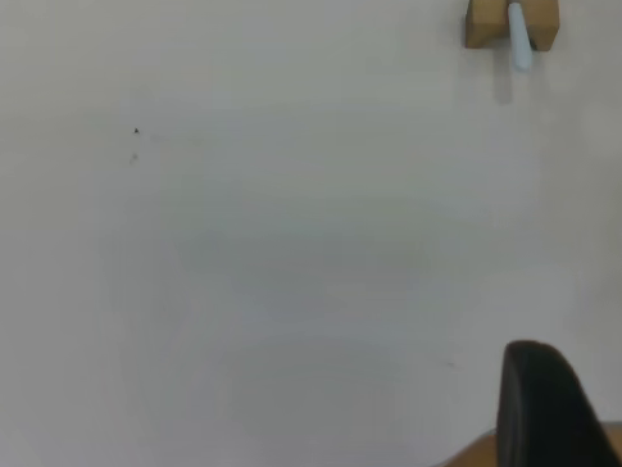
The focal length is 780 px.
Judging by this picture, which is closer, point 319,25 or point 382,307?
point 382,307

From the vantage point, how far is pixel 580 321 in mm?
484

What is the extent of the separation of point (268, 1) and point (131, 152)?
6.31 inches

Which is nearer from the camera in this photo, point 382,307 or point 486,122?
point 382,307

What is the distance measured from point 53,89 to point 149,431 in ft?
0.846

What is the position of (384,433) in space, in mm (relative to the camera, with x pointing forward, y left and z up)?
(459, -43, -116)

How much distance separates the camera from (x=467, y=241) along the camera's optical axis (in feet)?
1.669

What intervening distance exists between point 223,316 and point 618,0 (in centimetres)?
37.9

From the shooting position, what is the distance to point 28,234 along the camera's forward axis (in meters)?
0.520

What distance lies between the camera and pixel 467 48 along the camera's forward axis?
0.575 m

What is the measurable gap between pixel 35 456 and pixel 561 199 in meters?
0.361

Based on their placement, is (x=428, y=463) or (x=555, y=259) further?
(x=555, y=259)

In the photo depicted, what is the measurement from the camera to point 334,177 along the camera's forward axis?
531mm

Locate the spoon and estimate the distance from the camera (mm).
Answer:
[512,4], 542 mm

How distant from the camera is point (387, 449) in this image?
45.5 cm

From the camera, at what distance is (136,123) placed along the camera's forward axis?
554 millimetres

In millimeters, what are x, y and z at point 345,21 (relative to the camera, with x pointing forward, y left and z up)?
(588, -26, 160)

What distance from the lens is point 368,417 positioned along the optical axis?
463 mm
